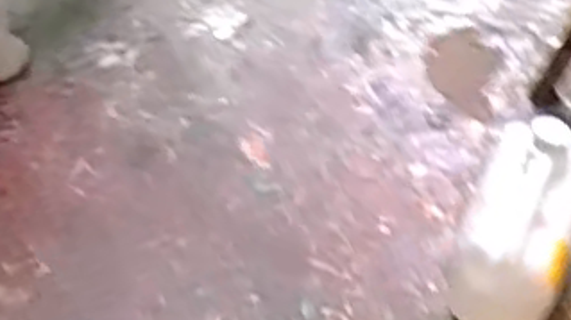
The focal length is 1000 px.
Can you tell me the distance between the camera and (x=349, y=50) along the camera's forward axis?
4.975 feet

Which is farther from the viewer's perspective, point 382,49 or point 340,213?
point 382,49

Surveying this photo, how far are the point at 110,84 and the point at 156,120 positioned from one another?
91mm

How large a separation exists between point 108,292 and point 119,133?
0.23 m

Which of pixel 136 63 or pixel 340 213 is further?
pixel 136 63

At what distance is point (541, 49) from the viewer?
4.631 feet

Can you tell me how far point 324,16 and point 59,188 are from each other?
454 mm

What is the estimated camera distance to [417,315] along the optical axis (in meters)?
1.28

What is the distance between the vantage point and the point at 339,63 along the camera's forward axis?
4.753 feet

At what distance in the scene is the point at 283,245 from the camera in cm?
133.7

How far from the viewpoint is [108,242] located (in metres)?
1.36

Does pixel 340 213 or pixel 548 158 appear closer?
pixel 548 158

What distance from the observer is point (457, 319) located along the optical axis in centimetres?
126.7

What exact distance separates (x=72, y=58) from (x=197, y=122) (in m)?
0.21

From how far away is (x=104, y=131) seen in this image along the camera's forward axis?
4.699 ft

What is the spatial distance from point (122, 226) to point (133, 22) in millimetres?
313

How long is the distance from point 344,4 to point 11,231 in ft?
1.86

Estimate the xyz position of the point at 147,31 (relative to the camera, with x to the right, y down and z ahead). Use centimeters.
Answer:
(-20.2, -19.0, 149.0)

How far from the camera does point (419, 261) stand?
1.30m

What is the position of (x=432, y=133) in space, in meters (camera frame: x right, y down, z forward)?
(0.205, -0.037, 1.391)

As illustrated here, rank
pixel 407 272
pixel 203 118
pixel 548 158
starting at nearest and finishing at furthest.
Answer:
1. pixel 548 158
2. pixel 407 272
3. pixel 203 118

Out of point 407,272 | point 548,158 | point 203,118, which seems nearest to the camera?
point 548,158

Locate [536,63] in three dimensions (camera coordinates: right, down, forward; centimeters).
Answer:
(35.9, -13.8, 141.4)
